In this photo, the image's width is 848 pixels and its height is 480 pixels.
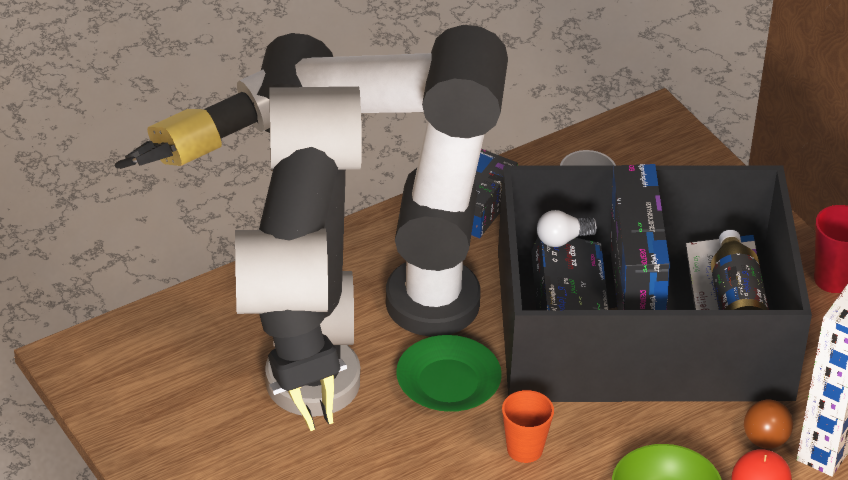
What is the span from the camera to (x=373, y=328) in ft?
12.30

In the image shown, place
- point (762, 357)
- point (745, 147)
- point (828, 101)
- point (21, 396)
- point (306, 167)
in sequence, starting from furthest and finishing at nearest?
point (745, 147), point (21, 396), point (828, 101), point (762, 357), point (306, 167)

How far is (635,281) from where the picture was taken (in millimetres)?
3596

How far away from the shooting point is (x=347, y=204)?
518.9 cm

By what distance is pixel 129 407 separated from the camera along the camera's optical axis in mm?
3628

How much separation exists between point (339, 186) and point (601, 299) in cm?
55.6

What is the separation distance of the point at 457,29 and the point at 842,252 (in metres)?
0.68

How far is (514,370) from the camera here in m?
3.61

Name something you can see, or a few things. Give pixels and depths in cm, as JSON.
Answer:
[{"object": "bottle", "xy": [737, 275], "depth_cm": 363.4}, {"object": "cup", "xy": [526, 424], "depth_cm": 359.4}]

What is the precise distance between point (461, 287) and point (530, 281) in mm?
117

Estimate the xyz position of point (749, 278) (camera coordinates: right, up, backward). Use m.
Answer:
(0.447, -0.053, -3.631)

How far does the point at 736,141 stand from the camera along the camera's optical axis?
5356 millimetres

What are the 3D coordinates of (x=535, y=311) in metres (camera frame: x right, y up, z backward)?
(0.150, -0.096, -3.544)

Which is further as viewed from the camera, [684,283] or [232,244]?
[232,244]

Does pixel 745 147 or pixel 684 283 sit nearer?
pixel 684 283

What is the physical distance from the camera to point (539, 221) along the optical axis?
3.70 metres

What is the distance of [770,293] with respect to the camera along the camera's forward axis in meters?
3.82

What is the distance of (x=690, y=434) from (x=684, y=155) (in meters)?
0.57
